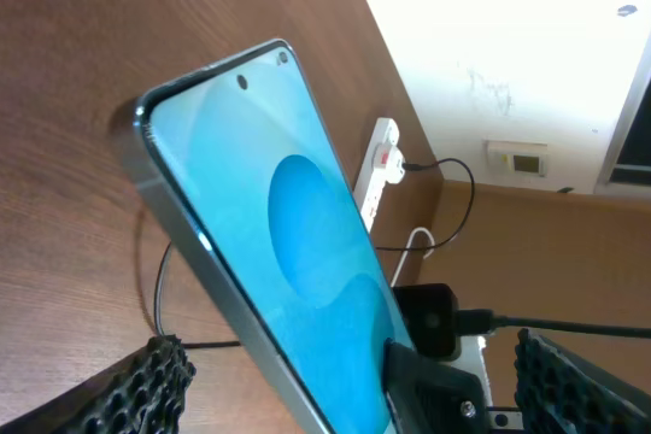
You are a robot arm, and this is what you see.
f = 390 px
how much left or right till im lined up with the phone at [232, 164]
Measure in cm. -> left: 2.6
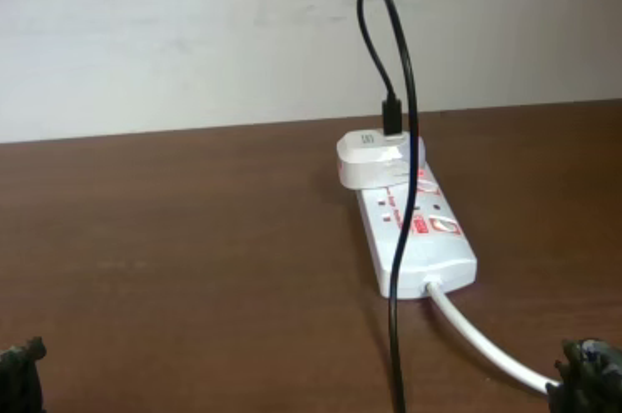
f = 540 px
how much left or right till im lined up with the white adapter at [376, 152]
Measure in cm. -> right: 5.5
